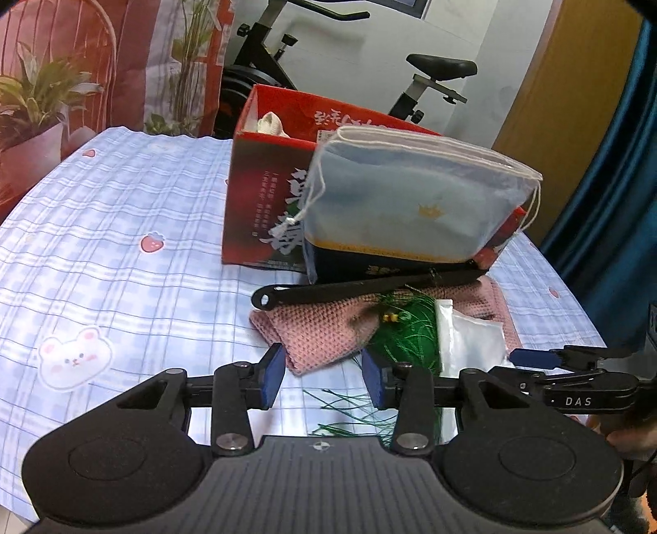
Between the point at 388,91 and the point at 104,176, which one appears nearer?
the point at 104,176

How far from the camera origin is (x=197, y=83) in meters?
0.72

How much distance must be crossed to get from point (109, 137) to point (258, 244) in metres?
0.42

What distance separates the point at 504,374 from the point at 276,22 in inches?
57.56

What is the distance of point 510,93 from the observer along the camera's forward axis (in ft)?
2.35

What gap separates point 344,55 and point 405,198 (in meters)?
1.25

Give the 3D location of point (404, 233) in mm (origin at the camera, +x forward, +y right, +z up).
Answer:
(216, 59, 33)

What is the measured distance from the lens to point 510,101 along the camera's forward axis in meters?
0.71

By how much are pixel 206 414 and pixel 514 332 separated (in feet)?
1.06

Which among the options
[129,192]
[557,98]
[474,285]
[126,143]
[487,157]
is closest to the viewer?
[487,157]

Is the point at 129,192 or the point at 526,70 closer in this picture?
the point at 129,192

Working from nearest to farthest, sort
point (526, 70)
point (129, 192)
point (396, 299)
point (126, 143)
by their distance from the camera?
point (396, 299), point (129, 192), point (126, 143), point (526, 70)

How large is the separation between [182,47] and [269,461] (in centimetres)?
88.6

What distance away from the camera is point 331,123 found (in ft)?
1.33

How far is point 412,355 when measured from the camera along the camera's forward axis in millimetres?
211

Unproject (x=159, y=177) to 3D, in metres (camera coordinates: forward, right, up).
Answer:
(0.362, -0.226, 0.140)

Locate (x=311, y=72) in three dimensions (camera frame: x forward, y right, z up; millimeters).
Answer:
(1115, -53, 900)

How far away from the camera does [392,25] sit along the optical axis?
0.94m

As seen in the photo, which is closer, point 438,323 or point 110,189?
point 438,323

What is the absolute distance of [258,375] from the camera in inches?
3.82

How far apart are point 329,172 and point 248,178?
88mm

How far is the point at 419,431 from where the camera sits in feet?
0.20

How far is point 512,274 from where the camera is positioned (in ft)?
1.44
